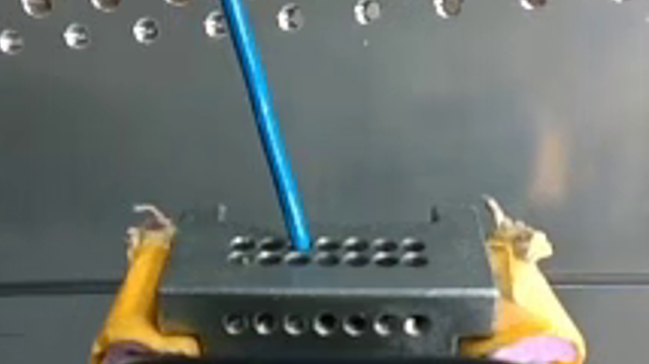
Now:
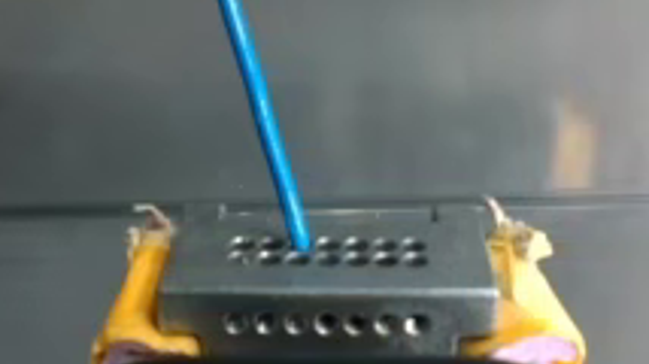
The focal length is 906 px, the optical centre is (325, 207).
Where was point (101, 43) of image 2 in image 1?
[97, 129]
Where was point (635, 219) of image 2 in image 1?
[609, 299]
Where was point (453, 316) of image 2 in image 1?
moved
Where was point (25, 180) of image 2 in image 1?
[21, 259]
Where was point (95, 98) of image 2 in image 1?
[91, 181]
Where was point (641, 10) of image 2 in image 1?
[611, 106]
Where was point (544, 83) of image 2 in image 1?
[522, 171]
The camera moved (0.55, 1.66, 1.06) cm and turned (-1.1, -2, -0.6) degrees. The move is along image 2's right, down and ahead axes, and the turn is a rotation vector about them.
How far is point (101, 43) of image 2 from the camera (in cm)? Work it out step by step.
Same point in image 1: (97, 129)
Lens distortion: small
Corrected for the turn = (97, 129) rotated by (1.1, 2, 0.6) degrees = (131, 110)
Disparity in y = 110 - 43 = 67 px
Pixels from centre = 110 - 207 = -97 px
Depth = (focal length · move down - pixels from centre · move ahead) / disparity = (906 · 1.66 - (-97) · 1.06) / 67 = (1503.96 - (-102.82)) / 67 = 1606.78 / 67 = 24.0 cm
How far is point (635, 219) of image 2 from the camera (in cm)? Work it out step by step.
Same point in image 1: (609, 299)
Lens distortion: small
Corrected for the turn = (609, 299) rotated by (1.1, 2, 0.6) degrees = (643, 286)
Disparity in y = 286 - 219 = 67 px
Pixels from centre = 286 - 207 = 79 px
Depth = (focal length · move down - pixels from centre · move ahead) / disparity = (906 · 1.66 - 79 · 1.06) / 67 = (1503.96 - 83.74) / 67 = 1420.22 / 67 = 21.2 cm
